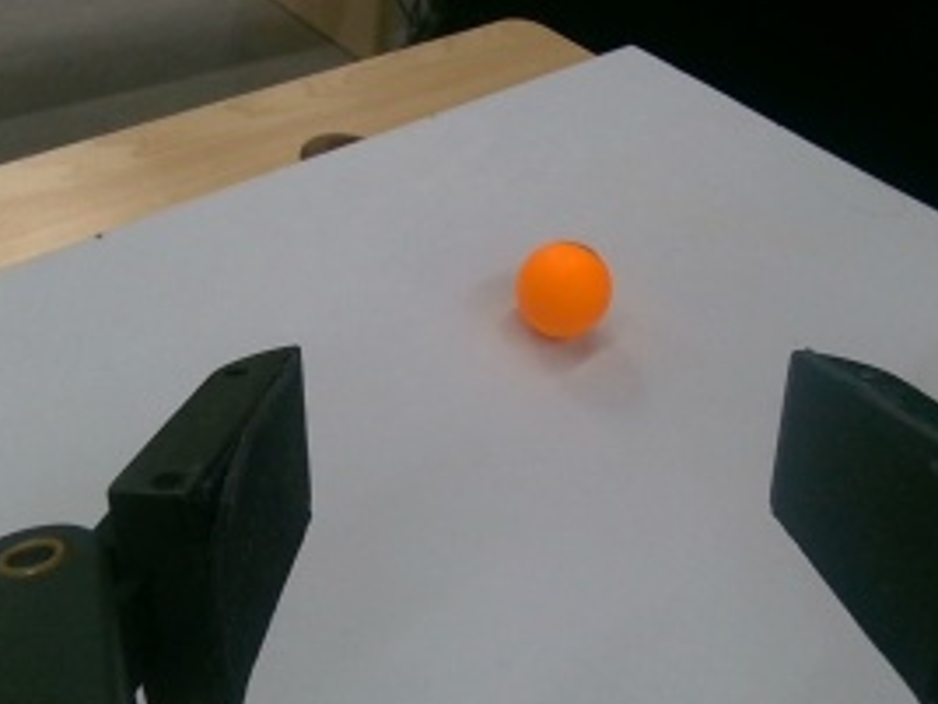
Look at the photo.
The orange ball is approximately 3.9cm in width.
